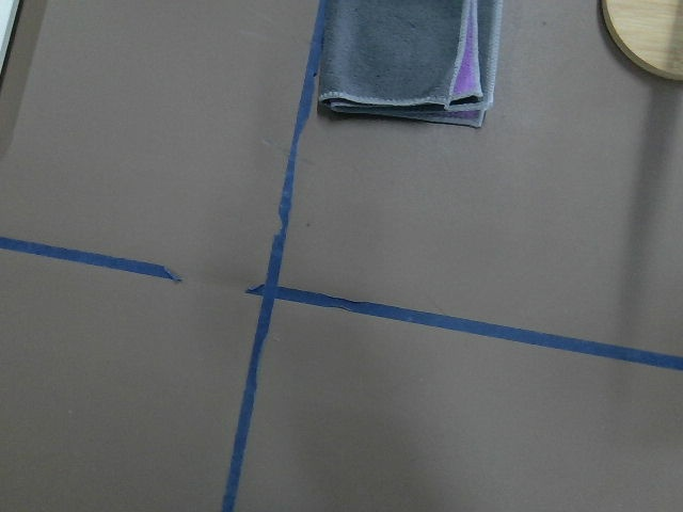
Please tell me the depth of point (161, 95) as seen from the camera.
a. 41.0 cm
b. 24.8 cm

a. 41.0 cm

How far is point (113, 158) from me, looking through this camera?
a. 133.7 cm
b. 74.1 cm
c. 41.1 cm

c. 41.1 cm

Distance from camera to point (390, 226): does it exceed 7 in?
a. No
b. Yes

b. Yes

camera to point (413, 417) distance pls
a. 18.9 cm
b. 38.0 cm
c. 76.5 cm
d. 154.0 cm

b. 38.0 cm

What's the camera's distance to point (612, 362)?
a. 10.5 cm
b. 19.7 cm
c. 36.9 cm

c. 36.9 cm

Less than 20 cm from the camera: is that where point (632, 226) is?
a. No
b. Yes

a. No

